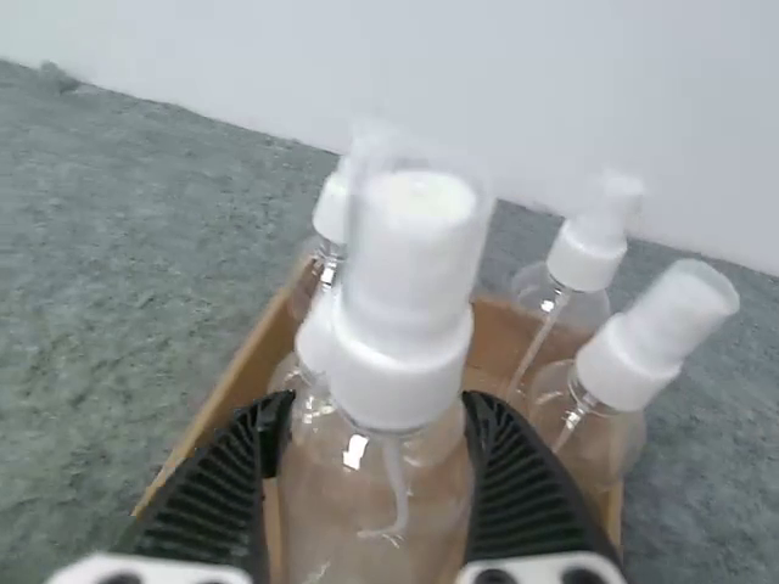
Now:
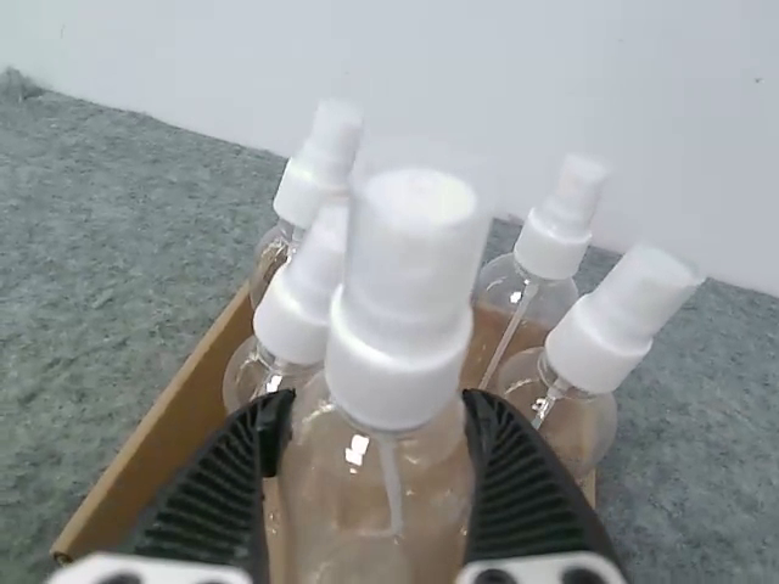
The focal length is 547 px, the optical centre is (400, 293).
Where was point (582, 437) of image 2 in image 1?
[611, 454]
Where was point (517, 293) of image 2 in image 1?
[549, 302]
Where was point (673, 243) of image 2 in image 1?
[708, 232]
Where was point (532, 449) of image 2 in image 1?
on the gripper
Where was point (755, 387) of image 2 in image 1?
out of view
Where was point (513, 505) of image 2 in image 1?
on the gripper
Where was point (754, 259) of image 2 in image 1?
out of view
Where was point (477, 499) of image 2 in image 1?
on the gripper
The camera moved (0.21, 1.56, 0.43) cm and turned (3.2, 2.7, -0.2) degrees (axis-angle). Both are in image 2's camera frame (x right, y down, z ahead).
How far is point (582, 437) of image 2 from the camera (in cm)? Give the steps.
Match in image 1: (611, 454)
Lens distortion: small
Without the rotation = (611, 454) rotated by (-3.2, -2.7, 0.2) degrees = (585, 485)
Parallax in y = 485 - 437 = 48 px
Pixels from centre = 485 - 293 = 192 px
Depth = (focal length × move down - pixels from centre × move ahead) / parallax = (547 × 1.56 - 192 × 0.43) / 48 = (853.32 - 82.56) / 48 = 770.76 / 48 = 16.1 cm
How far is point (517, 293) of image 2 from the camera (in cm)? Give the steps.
Match in image 1: (549, 302)
Lens distortion: small
Without the rotation = (549, 302) rotated by (-3.2, -2.7, 0.2) degrees = (522, 333)
Parallax in y = 333 - 293 = 40 px
Pixels from centre = 333 - 293 = 40 px
Depth = (focal length × move down - pixels from centre × move ahead) / parallax = (547 × 1.56 - 40 × 0.43) / 40 = (853.32 - 17.2) / 40 = 836.12 / 40 = 20.9 cm
